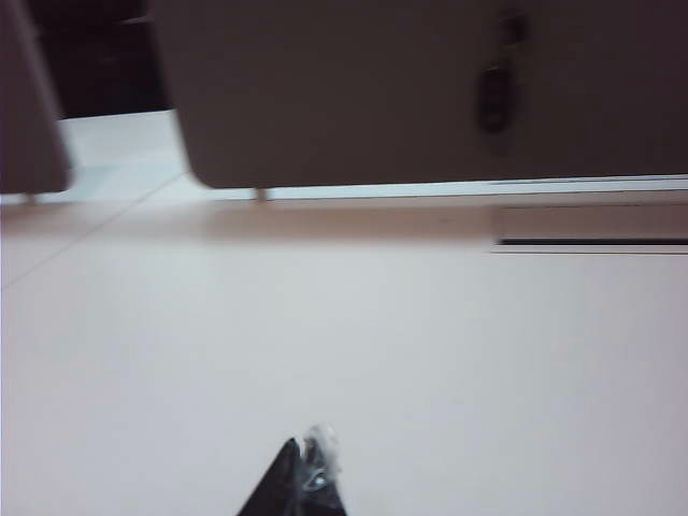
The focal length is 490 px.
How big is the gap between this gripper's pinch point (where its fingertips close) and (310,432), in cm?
22.2

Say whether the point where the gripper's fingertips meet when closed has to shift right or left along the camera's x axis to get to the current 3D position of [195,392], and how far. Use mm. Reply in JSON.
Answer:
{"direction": "left", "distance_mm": 101}

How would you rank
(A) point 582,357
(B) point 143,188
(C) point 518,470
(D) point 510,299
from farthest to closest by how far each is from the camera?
(B) point 143,188
(D) point 510,299
(A) point 582,357
(C) point 518,470

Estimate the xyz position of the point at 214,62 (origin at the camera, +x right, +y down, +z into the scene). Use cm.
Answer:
(-16.4, -23.4, 59.3)

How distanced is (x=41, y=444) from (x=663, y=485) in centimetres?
36.9

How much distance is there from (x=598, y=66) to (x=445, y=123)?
0.526ft

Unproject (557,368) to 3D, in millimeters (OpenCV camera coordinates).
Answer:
(139, 75, 329)

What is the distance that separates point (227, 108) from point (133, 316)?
11.73 inches

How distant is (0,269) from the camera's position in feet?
1.895

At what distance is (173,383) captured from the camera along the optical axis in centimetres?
36.1

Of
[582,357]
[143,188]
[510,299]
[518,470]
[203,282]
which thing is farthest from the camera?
[143,188]

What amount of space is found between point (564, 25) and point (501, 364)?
1.166 feet

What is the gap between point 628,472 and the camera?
0.256 meters

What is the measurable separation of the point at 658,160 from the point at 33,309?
66.2 centimetres

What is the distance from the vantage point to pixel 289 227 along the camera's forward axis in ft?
1.935

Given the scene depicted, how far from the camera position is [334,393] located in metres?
0.332

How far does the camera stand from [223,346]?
15.49 inches

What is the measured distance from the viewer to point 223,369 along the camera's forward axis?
0.369 m

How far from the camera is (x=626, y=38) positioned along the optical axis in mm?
479

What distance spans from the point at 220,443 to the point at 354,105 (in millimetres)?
409

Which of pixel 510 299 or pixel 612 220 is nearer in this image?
pixel 510 299

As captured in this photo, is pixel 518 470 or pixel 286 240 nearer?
pixel 518 470

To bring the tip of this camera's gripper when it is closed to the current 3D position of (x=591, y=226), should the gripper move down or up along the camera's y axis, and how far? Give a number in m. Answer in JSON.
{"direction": "up", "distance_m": 0.068}

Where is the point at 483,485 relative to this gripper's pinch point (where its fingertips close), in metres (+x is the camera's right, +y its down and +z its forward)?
(0.079, 0.084, 0.164)

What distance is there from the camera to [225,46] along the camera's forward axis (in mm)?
581

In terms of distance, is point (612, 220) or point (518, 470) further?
point (612, 220)

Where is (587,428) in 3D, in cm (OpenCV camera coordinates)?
(13.7, 9.9, 28.3)
